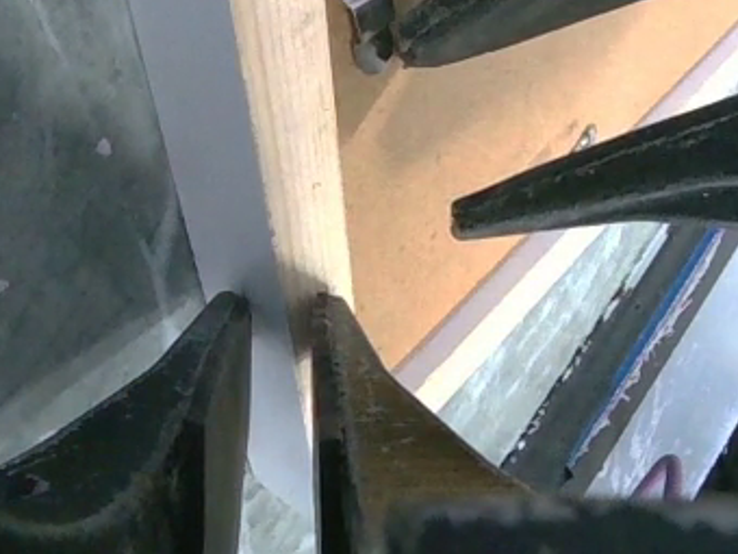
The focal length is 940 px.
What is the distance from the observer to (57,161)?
120mm

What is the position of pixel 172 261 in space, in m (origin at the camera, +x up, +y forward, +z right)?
(0.003, 0.148, -0.031)

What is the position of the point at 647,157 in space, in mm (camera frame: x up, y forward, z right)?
(15, 116, 34)

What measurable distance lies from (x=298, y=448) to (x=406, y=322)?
1.66 inches

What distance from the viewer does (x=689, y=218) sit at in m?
0.138

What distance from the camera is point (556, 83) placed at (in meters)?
0.209

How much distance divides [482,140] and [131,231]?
0.084 metres

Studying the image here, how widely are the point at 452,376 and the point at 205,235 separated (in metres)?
0.092

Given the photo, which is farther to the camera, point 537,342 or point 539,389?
point 539,389

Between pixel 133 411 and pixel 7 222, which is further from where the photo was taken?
pixel 7 222

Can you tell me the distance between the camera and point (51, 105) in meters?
0.115

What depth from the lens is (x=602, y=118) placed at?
238 mm

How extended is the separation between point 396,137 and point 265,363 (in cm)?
4.7

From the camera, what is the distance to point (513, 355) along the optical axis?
0.298 meters

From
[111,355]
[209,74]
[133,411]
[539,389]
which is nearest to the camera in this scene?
[133,411]

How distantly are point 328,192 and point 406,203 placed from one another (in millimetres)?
44

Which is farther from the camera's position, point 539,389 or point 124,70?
point 539,389

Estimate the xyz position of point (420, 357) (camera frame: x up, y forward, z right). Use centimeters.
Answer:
(-1.7, 20.9, 1.1)

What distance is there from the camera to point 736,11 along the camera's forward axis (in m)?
0.295

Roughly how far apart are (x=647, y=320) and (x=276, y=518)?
237 millimetres

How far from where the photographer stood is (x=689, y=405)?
1.912 ft

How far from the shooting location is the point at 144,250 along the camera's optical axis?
0.141 m

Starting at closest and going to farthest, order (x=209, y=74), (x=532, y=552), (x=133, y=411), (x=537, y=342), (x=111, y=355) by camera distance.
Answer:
(x=532, y=552)
(x=133, y=411)
(x=209, y=74)
(x=111, y=355)
(x=537, y=342)
